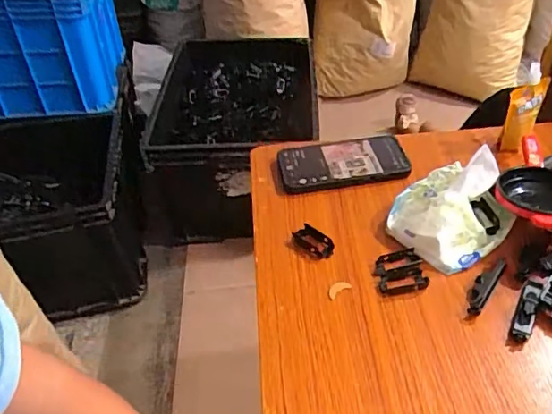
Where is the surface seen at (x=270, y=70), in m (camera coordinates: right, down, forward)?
(-0.003, -0.448, 1.760)

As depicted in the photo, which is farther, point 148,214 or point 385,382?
point 148,214

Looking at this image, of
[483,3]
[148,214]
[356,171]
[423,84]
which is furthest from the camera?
[423,84]

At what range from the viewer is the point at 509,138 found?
0.660 metres

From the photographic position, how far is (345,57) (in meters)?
1.946

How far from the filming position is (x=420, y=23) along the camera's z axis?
6.474 feet

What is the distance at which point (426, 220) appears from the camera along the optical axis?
540mm

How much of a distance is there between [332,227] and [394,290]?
0.475 feet

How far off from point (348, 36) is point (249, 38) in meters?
0.362

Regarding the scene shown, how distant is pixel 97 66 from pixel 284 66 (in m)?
0.559

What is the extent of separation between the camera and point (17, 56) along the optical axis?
1493 mm

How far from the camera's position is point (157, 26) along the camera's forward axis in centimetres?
237.9

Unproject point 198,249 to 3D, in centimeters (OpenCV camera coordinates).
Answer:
(-20.5, 12.3, 152.1)

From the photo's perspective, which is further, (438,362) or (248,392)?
(248,392)

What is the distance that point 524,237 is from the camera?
0.537 metres

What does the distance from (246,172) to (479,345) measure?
0.955 metres

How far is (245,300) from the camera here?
1.381 meters

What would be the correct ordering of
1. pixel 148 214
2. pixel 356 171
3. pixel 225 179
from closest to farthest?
pixel 356 171 → pixel 225 179 → pixel 148 214

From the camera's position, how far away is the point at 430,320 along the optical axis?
0.481m

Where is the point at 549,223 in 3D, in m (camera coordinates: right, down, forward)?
(0.280, 0.016, 0.495)

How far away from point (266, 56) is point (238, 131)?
1.007ft

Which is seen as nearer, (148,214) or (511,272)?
(511,272)

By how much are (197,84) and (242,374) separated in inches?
38.67
